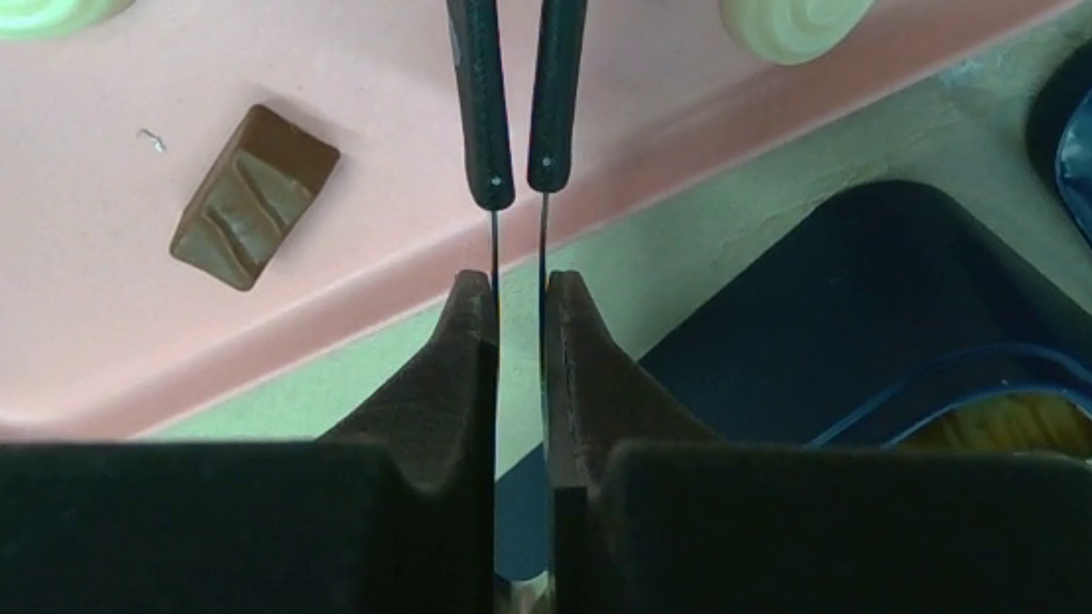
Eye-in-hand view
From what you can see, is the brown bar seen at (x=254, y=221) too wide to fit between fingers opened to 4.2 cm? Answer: no
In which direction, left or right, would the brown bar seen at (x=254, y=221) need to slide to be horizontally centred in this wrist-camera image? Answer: right
